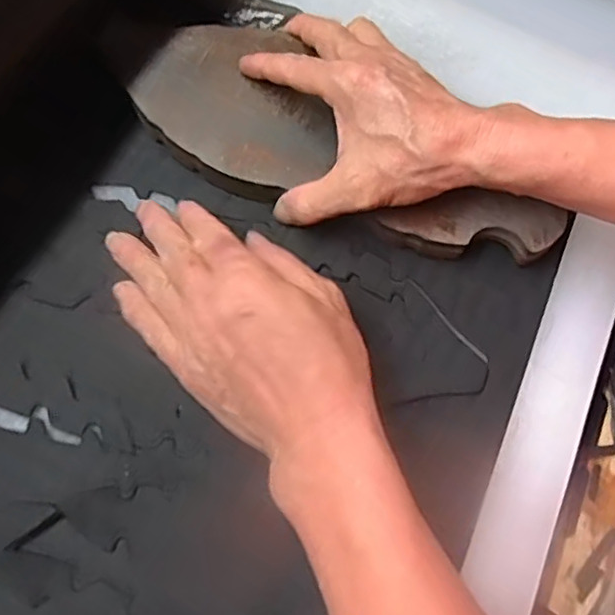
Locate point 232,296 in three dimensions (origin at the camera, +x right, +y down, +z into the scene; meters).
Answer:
(-0.035, -0.006, 0.315)

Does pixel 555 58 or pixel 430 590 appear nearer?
pixel 430 590

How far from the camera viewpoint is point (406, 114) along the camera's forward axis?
1.090 ft

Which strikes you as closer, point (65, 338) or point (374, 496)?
point (374, 496)

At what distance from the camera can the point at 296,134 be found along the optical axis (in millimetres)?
389

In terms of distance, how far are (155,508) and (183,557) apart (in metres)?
0.027

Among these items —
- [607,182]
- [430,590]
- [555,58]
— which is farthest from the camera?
[555,58]

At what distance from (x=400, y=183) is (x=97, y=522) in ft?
0.740

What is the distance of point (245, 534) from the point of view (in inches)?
13.48

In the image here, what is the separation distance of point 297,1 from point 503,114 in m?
0.204

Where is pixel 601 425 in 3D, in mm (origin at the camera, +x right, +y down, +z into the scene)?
(187, 75, 408)

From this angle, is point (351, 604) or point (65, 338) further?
point (65, 338)

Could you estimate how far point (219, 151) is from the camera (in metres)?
0.383

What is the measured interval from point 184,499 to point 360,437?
104 millimetres

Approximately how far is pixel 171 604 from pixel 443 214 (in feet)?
0.802

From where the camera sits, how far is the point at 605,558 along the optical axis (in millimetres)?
382

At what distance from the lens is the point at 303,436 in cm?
29.9

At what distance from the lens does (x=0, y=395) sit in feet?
1.159

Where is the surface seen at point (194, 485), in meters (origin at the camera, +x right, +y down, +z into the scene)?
(-0.056, 0.089, 0.344)

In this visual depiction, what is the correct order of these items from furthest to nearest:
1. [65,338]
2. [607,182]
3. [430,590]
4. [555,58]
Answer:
[555,58] → [65,338] → [607,182] → [430,590]

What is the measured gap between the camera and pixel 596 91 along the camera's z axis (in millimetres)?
455

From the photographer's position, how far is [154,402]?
352 millimetres

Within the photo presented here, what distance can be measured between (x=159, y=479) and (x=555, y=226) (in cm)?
25.8
